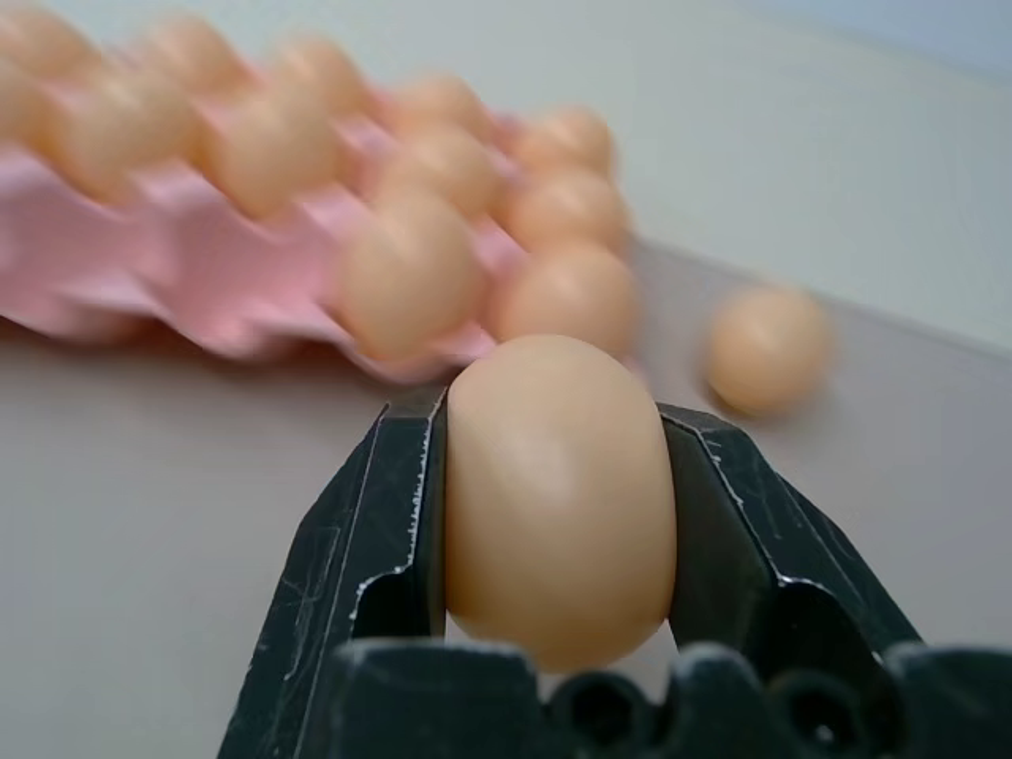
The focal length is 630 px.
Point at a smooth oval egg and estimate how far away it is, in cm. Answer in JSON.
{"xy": [560, 490], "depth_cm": 7.4}
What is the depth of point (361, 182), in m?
0.201
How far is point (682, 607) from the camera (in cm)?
7.6
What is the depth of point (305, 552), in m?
0.063
